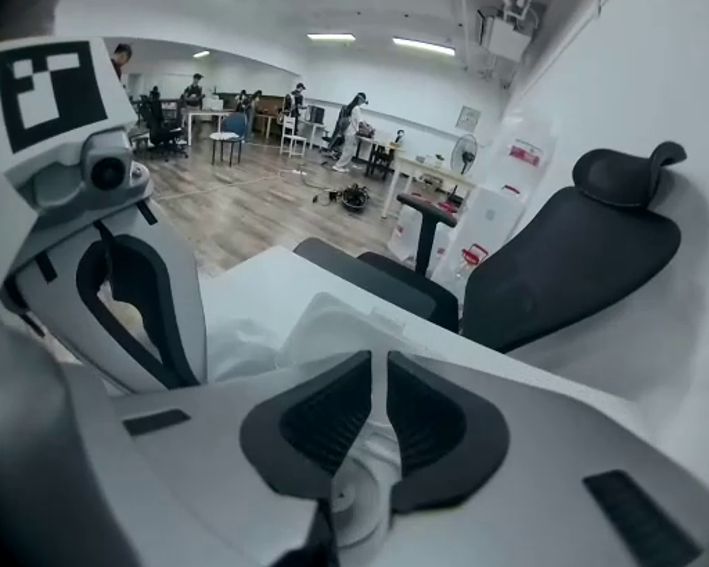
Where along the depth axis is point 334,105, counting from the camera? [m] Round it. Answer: 4.4 meters
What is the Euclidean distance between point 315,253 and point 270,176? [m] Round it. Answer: 3.3 meters
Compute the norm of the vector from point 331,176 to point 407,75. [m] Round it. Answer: 3.1 meters
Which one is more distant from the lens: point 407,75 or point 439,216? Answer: point 407,75
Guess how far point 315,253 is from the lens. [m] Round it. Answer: 0.3 meters
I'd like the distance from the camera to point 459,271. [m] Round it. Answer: 1.1 meters
